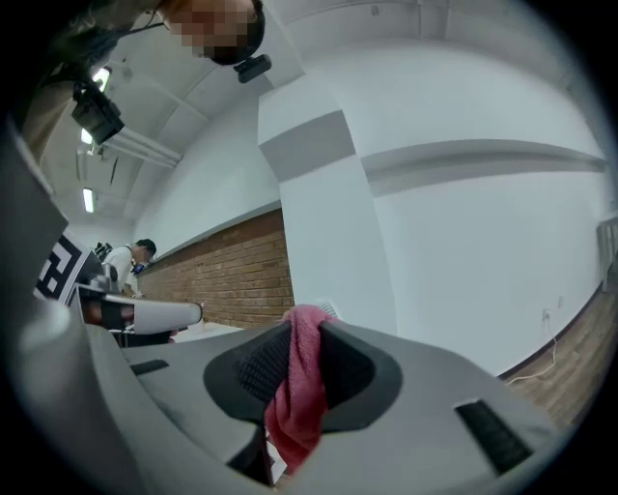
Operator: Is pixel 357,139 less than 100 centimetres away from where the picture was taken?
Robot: Yes
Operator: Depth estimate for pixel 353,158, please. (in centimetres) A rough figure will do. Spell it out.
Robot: Fifty-six centimetres
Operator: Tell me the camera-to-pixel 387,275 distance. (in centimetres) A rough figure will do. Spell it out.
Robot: Forty-eight centimetres
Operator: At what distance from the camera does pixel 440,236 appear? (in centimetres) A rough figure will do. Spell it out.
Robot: Fifty-five centimetres
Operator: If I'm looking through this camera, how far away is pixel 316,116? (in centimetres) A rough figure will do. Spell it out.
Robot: Forty-eight centimetres
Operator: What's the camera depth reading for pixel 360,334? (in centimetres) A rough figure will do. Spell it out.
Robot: Eight centimetres
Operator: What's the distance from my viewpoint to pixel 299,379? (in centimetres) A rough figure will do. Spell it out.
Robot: Eight centimetres
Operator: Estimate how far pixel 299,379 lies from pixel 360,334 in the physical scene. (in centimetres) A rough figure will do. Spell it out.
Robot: Six centimetres
